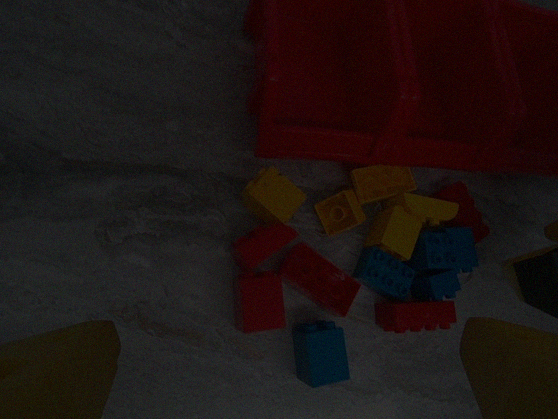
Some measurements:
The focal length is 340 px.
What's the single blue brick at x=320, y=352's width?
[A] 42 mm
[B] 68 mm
A
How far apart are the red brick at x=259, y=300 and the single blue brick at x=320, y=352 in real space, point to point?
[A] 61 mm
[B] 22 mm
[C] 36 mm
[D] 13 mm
A
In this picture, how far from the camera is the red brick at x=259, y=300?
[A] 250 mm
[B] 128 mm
A
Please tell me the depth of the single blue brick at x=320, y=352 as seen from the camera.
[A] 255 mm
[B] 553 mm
A
